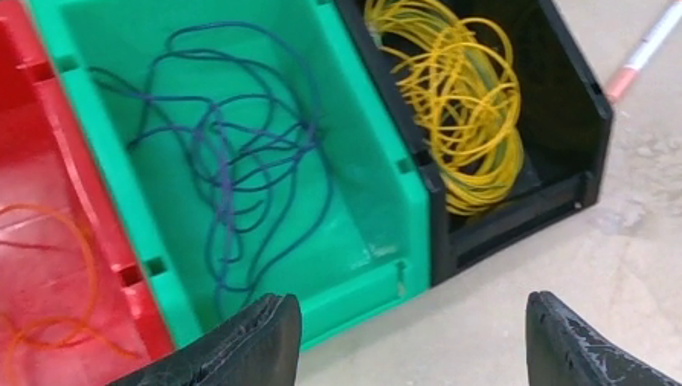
The estimated depth of the point at column 411, row 234 from the camera is 12.1in.
Relative to the camera, the point at column 565, row 200 sits at a depth of 14.3in.
As far as I can tell, the point at column 559, row 119 is 14.3in from the camera.
Along the camera's viewing axis, the point at column 450, row 353 is 14.2in out.
The distance from the camera to the point at column 589, row 366 is 3.7in.
